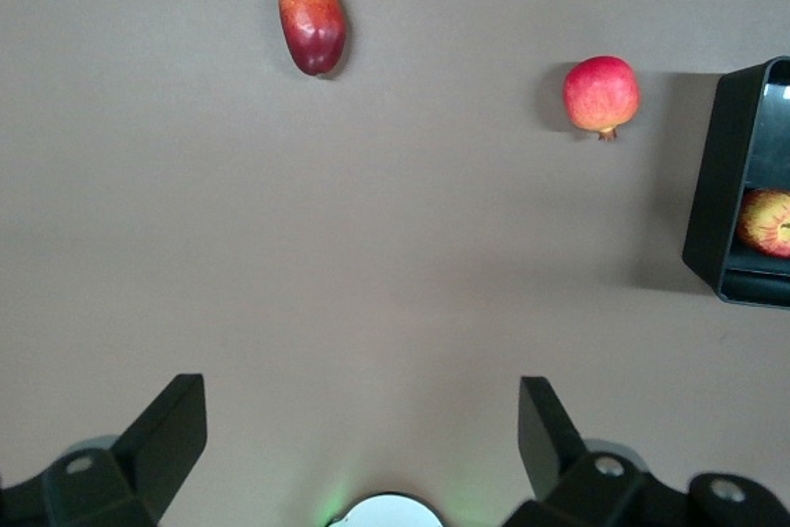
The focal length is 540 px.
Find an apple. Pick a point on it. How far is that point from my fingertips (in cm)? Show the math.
Where the fingertips would meet: pixel (361, 404), depth ≈ 16.4 cm
Apple: pixel (778, 222), depth ≈ 55.3 cm
Ahead = object depth − fingertip depth = 55.3 − 16.4 = 38.9 cm
Right of the fingertips ≈ 41.1 cm
Down from the fingertips ≈ -4.2 cm
Straight-line distance = √(ahead² + right² + down²) = √(38.9² + 41.1² + (-4.2)²) = 56.7 cm
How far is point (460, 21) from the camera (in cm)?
60.1
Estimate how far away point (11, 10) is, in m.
0.64
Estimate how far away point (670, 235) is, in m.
0.63
